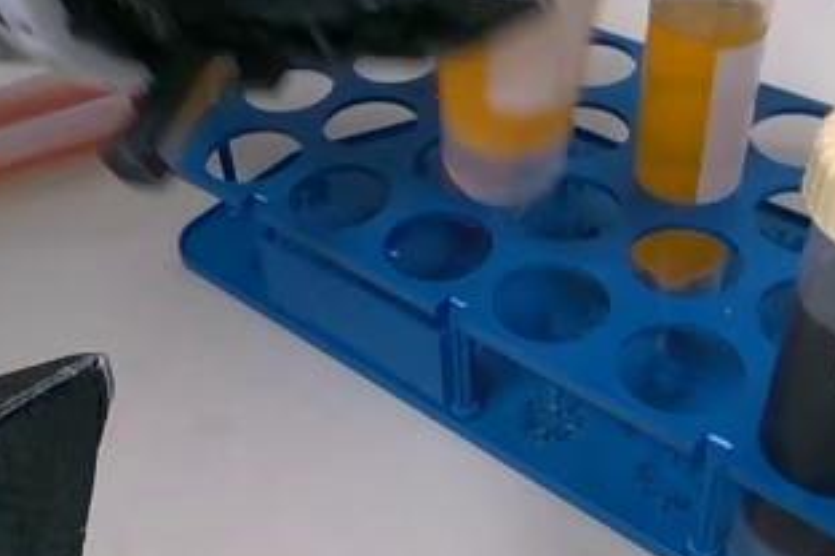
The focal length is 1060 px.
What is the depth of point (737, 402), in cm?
22.3
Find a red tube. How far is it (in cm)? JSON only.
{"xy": [36, 134], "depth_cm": 37.4}
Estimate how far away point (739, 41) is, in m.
0.246
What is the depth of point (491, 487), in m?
0.264
